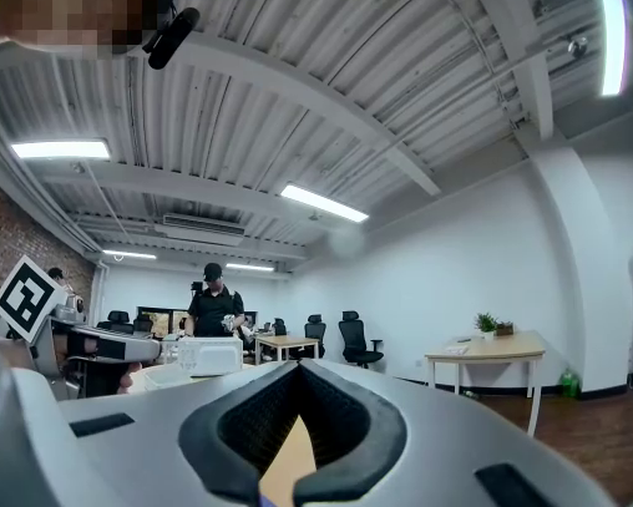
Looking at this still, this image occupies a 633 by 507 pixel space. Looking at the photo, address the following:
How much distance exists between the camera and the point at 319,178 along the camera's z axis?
254.1 centimetres

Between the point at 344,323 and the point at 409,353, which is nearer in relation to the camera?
the point at 409,353

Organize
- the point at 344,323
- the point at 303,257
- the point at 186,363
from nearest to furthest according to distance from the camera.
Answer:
the point at 186,363 < the point at 344,323 < the point at 303,257

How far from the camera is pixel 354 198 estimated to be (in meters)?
3.06

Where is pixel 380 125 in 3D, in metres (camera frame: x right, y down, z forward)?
(0.661, -1.297, 1.683)

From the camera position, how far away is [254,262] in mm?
4891

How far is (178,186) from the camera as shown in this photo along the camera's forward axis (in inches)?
76.36

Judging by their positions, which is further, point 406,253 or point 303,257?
point 303,257

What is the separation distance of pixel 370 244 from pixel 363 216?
3.628 ft

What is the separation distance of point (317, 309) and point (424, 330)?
2.48 meters

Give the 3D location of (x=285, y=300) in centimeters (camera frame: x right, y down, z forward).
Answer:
(-92.0, 143.6, 550.5)

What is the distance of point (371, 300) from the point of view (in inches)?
124.35

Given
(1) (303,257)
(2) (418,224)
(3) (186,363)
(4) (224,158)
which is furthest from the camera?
(1) (303,257)

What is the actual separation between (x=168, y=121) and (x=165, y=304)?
167.95 inches

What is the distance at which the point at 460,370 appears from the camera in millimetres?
1795

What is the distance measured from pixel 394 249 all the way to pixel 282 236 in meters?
2.39

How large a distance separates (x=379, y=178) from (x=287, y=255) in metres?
2.73

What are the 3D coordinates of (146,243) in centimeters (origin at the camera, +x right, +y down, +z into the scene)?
(-413.4, -31.3, 356.8)

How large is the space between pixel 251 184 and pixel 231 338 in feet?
6.85

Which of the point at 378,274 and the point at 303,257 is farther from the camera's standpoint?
the point at 303,257

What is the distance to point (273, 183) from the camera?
2543mm

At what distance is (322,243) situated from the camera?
4.48m

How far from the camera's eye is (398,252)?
2.90 meters
